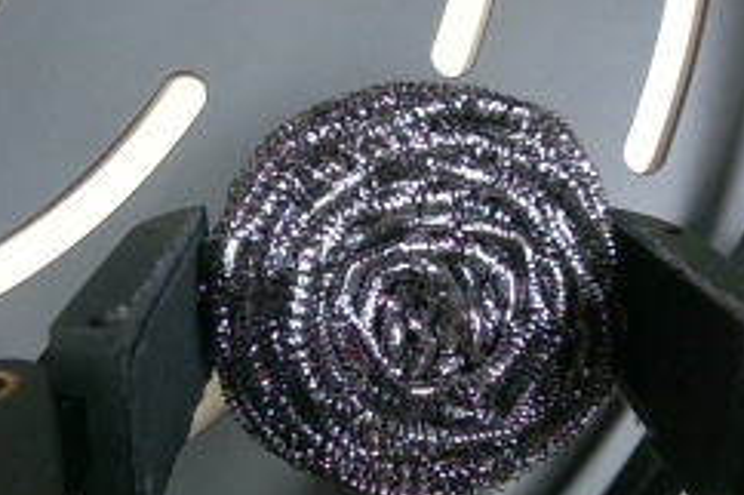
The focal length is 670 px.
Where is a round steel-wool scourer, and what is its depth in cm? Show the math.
Position in the image: (410, 275)
Edges: (207, 293), (610, 293)
Apparent span = 610 - 207 = 403 px
Physical span ≈ 4.6 cm
Depth = focal length · physical span / apparent span = 670 · 4.6 / 403 = 7.6 cm
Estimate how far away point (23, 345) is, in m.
0.12
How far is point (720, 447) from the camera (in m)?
0.07
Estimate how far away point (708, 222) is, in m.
0.13
